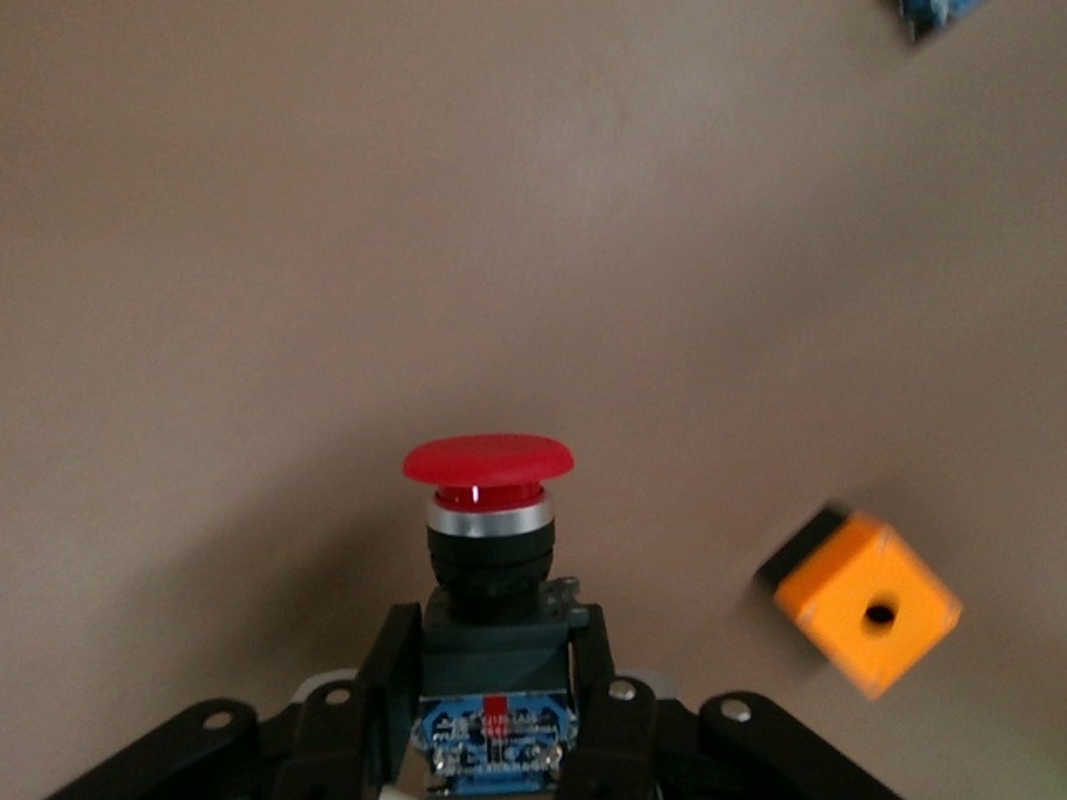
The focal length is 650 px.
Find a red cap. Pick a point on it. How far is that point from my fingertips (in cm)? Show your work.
Where the fingertips would meet: at (494, 637), depth ≈ 16.4 cm
Red cap: at (487, 462), depth ≈ 13.7 cm
Ahead = object depth - fingertip depth = 13.7 - 16.4 = -2.7 cm
Right of the fingertips ≈ 0.0 cm
Down from the fingertips ≈ -4.7 cm
Distance = √(ahead² + right² + down²) = √((-2.7)² + 0.0² + (-4.7)²) = 5.4 cm
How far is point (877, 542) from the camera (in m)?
0.375
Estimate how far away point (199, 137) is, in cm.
37.2
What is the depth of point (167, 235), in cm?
37.8
